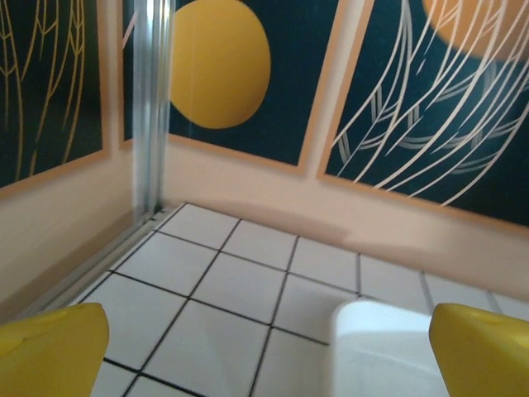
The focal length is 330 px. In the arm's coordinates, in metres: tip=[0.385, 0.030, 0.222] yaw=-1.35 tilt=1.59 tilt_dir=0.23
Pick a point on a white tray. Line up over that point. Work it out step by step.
White tray: at (388, 348)
Going straight down, the gripper lands: below the picture
Gap right in the picture ≈ 0.171 m
Gap up in the picture ≈ 0.175 m
Picture right, in the arm's axes = (cos(yaw), sin(yaw)) = (cos(-1.35), sin(-1.35)) = (0.219, -0.976)
Picture up, in the arm's axes = (-sin(yaw), cos(yaw)) = (0.976, 0.219)
Move = gap right * picture right + gap up * picture up = 0.171 * (0.219, -0.976) + 0.175 * (0.976, 0.219) = (0.208, -0.129) m
Goal = tip + move = (0.385, 0.030) + (0.208, -0.129) = (0.593, -0.099) m
Distance to move = sqrt(0.208^2 + (-0.129)^2) = 0.245 m
Lined up before the move (within 0.02 m)? 0.245 >= 0.02, so no
